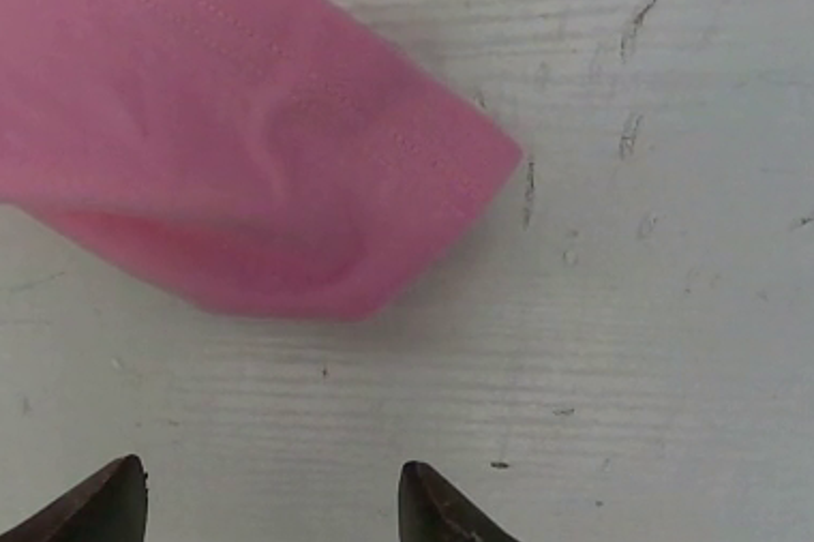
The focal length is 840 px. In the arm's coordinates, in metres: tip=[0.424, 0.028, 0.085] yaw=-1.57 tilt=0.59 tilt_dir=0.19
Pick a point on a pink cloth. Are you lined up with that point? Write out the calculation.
Pink cloth: at (101, 46)
Where the gripper would land: (314, 369)
Gap right in the image ~ -0.049 m
Gap up in the image ~ 0.077 m
Image right, in the arm's axes = (cos(yaw), sin(yaw)) = (cos(-1.57), sin(-1.57)) = (0.001, -1.000)
Image up, in the arm's axes = (-sin(yaw), cos(yaw)) = (1.000, 0.001)
Move = gap right * image right + gap up * image up = -0.049 * (0.001, -1.000) + 0.077 * (1.000, 0.001) = (0.077, 0.049) m
Goal = tip + move = (0.424, 0.028) + (0.077, 0.049) = (0.501, 0.077) m
Length of the move = sqrt(0.077**2 + 0.049**2) = 0.091 m
Lined up (within 0.02 m)? 0.091 >= 0.02, so no
